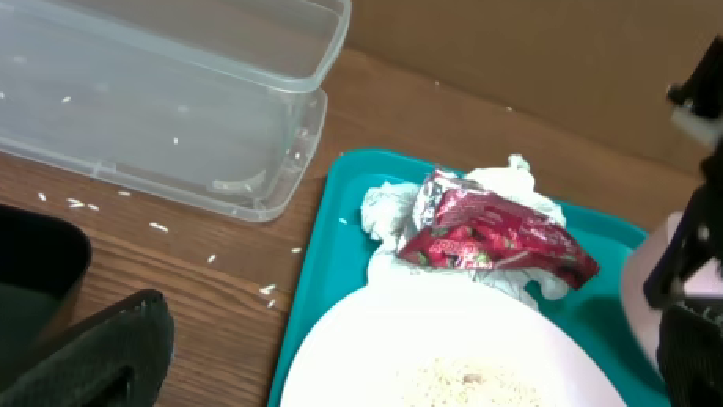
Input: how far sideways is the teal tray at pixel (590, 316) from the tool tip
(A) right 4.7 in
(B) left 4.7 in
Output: A
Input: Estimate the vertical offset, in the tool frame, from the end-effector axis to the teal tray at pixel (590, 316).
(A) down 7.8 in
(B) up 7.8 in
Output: A
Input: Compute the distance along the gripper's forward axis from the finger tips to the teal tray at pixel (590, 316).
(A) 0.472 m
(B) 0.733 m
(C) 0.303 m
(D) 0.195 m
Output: D
